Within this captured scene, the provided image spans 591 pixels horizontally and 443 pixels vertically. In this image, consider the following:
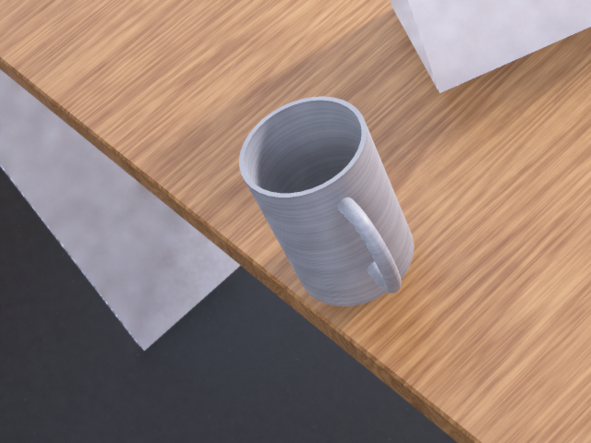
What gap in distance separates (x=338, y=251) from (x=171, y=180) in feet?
0.690

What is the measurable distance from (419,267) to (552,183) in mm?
100

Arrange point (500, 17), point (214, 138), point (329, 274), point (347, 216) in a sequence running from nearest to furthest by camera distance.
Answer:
point (347, 216) < point (329, 274) < point (500, 17) < point (214, 138)

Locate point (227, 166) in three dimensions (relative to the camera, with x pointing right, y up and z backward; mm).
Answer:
(-49, 40, -849)

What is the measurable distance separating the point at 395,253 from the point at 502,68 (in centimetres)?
18.2

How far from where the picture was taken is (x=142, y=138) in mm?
900

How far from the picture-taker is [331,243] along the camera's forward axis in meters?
0.685

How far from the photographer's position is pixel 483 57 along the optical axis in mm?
811

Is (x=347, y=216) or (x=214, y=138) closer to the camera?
(x=347, y=216)

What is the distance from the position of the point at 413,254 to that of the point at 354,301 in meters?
0.049

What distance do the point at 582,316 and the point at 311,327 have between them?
1.251 metres

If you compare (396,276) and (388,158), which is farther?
(388,158)

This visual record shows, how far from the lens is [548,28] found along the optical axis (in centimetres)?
80.7

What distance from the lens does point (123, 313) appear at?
1925mm

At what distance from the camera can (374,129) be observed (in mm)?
823

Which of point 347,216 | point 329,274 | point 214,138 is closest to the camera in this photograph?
point 347,216

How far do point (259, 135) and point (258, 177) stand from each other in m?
0.026

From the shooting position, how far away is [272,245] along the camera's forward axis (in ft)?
2.578

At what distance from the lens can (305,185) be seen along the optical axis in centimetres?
74.9

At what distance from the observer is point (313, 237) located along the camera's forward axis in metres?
0.682

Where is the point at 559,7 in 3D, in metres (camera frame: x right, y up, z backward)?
(0.179, 0.145, -0.797)

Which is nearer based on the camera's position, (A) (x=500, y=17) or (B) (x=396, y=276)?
(B) (x=396, y=276)

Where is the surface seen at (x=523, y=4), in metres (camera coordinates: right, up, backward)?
(0.153, 0.146, -0.787)
